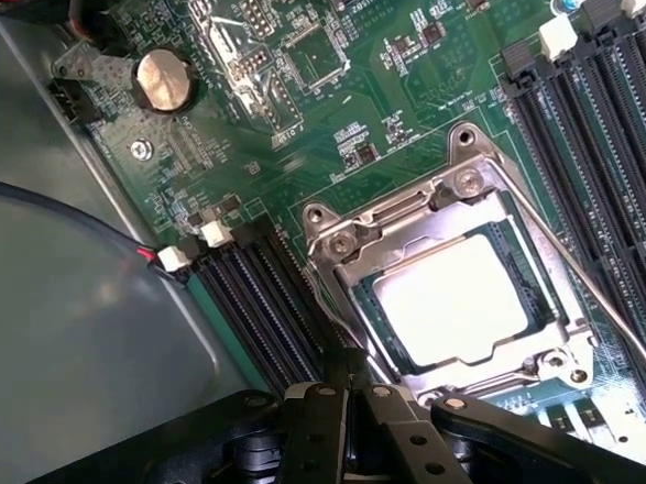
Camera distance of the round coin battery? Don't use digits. One hundred forty-seven millimetres.
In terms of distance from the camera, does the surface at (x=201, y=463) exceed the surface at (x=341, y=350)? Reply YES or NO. NO.
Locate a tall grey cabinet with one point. Tall grey cabinet not visible.
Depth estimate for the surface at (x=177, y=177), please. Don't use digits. One hundred sixty-three millimetres.
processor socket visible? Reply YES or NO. YES.
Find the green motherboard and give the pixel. (x=334, y=108)
